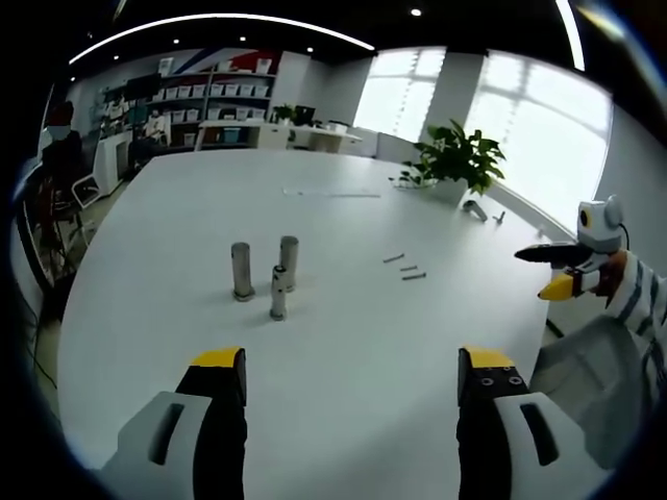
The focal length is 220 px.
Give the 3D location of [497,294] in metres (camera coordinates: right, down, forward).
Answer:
(0.295, 0.078, 0.362)

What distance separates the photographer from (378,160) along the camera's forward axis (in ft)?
4.231

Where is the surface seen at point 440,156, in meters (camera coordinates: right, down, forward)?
(0.376, -0.403, 0.787)

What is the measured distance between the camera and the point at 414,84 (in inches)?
101.12

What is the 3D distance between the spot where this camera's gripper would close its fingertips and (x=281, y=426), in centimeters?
9.4

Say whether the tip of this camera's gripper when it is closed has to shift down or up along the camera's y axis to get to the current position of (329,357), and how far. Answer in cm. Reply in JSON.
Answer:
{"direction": "down", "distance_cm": 3.9}

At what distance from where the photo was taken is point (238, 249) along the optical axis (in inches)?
7.50

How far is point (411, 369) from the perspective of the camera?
0.659ft

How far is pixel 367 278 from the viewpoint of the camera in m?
0.308

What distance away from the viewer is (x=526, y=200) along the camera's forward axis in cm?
172.7

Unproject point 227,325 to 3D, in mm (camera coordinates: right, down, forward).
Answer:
(-121, 70, 189)

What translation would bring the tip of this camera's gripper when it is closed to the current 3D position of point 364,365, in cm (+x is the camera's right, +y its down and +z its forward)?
(1.2, 4.8, 8.0)

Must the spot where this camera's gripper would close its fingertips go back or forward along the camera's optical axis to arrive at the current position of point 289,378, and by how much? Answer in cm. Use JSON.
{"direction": "forward", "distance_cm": 5.0}

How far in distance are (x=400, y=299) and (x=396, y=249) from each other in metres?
0.132

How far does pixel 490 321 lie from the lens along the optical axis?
0.954 ft

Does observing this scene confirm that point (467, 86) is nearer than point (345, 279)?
No

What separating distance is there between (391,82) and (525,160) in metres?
2.598

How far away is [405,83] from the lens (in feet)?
8.811

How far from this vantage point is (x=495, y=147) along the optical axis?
26.04 inches

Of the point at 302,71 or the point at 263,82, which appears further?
the point at 302,71

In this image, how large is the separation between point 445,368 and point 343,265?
19.7 centimetres

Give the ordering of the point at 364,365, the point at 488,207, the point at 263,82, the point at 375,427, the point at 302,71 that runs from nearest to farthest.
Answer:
1. the point at 375,427
2. the point at 364,365
3. the point at 488,207
4. the point at 263,82
5. the point at 302,71

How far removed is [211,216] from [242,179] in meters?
0.220

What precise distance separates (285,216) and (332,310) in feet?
0.756

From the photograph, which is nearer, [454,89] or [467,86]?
[467,86]

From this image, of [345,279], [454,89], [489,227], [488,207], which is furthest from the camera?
[454,89]

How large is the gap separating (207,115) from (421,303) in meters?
5.130
